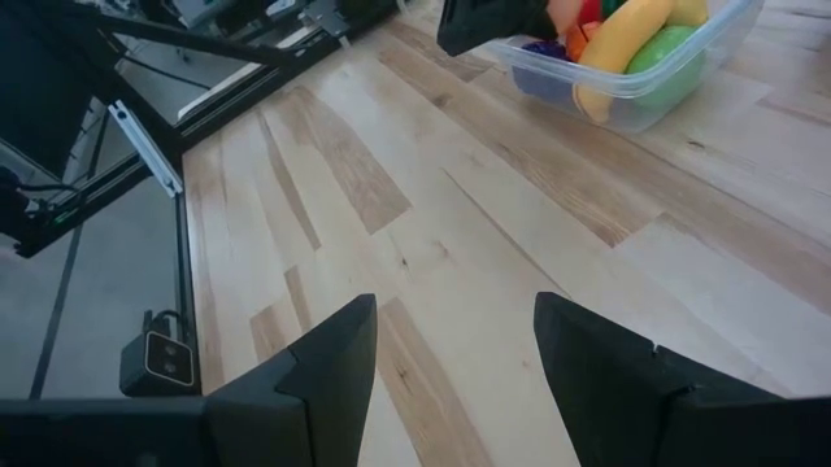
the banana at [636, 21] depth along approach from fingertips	24.2cm.
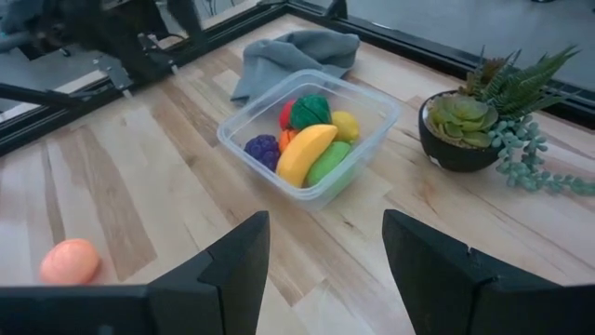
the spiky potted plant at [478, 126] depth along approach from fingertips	20.2cm.
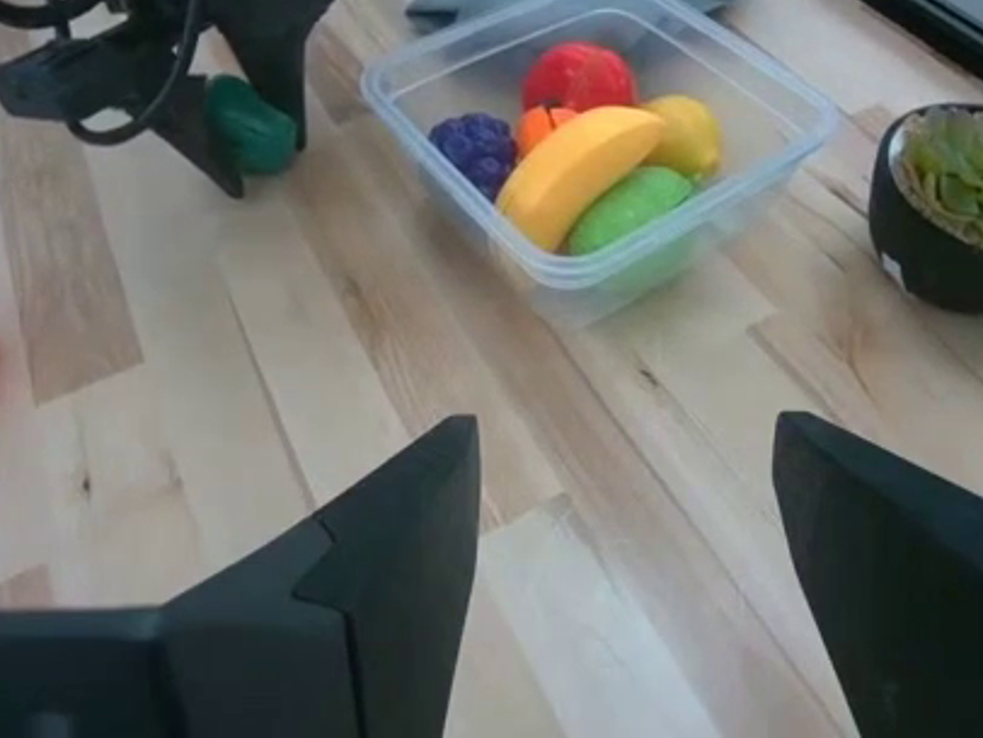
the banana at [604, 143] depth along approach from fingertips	24.0cm.
